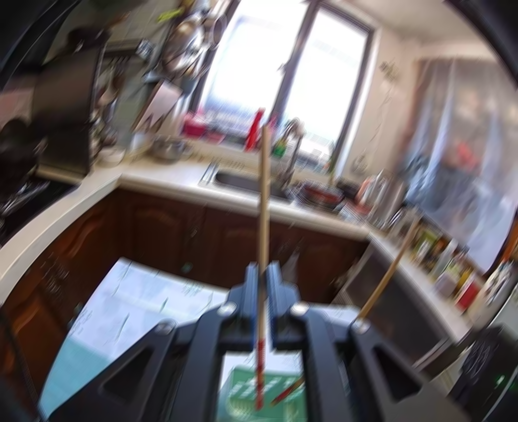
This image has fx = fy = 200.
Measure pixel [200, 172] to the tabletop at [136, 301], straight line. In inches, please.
They're about 26.7 inches apart.
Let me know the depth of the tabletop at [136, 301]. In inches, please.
About 12.8 inches from the camera.
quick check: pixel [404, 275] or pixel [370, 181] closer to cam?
Pixel [404, 275] is nearer.
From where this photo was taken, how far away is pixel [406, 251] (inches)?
About 31.5 inches from the camera.
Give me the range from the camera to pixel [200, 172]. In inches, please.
34.7 inches or so.
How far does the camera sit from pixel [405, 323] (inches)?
It's roughly 20.2 inches from the lens.
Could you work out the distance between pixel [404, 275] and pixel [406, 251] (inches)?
Around 12.2 inches, point to point.
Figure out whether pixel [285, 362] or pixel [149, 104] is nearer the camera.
Should be pixel [285, 362].
